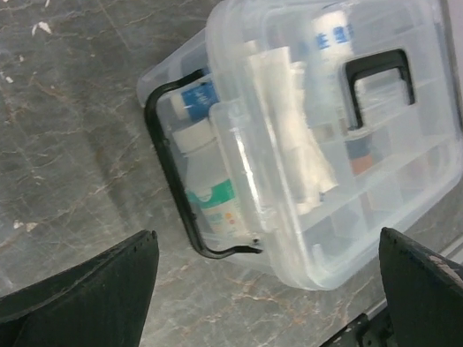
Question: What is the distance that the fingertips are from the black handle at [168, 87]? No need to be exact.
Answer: about 0.12 meters

